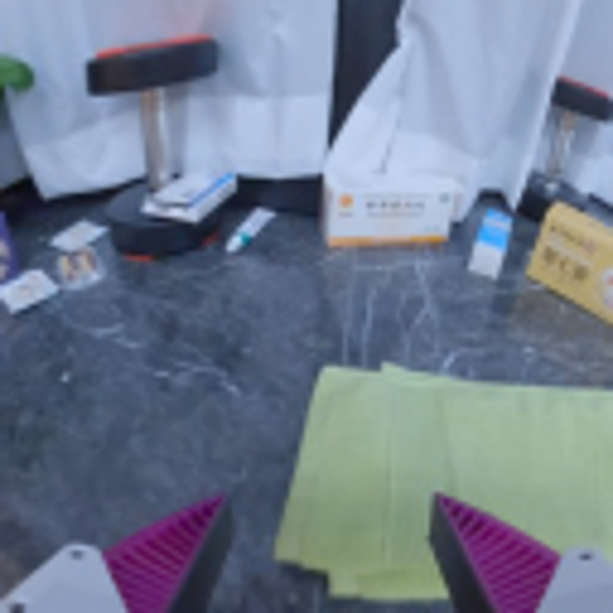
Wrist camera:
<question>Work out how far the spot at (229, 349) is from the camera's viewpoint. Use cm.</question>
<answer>38.8 cm</answer>
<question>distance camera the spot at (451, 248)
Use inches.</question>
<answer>21.4 in</answer>
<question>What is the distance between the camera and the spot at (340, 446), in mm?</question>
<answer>284 mm</answer>
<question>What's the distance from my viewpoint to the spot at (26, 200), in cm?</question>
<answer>66.1 cm</answer>
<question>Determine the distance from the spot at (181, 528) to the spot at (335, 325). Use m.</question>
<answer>0.311 m</answer>
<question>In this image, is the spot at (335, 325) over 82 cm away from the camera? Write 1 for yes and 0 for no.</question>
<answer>0</answer>
